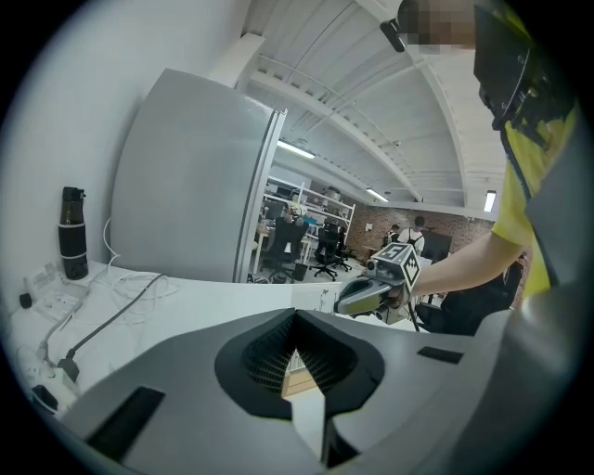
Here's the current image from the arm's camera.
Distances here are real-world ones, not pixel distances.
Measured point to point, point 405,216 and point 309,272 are 3.5 metres apart.
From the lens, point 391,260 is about 0.2 metres away.
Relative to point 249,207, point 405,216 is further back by 3.2 metres.
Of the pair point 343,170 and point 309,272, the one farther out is point 343,170.
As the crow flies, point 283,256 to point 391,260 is 2.0 metres.
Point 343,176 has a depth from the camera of 3.9 metres.
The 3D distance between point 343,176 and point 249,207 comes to 4.1 metres.
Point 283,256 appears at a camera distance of 2.1 metres.
